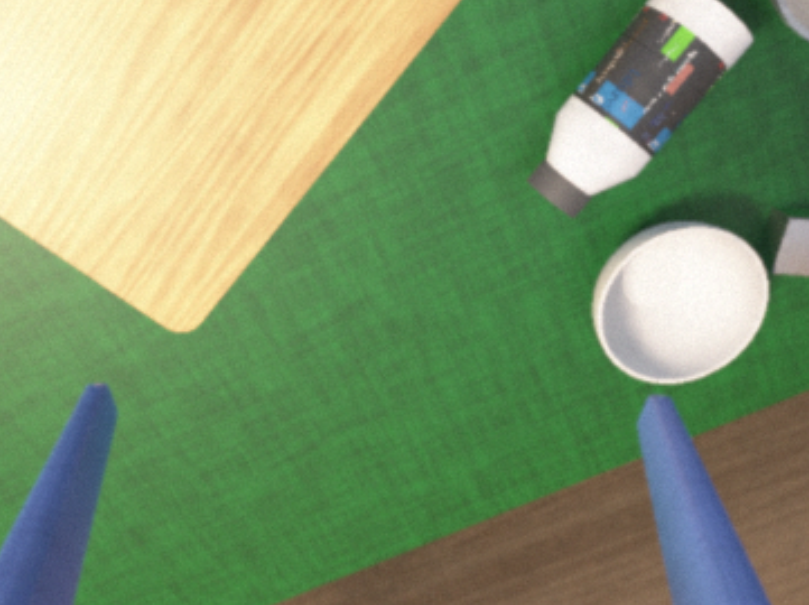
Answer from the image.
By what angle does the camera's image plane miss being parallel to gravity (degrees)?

66 deg

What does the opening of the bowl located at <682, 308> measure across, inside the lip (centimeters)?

8.1 cm

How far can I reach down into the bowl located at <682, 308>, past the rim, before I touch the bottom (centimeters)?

4.2 cm

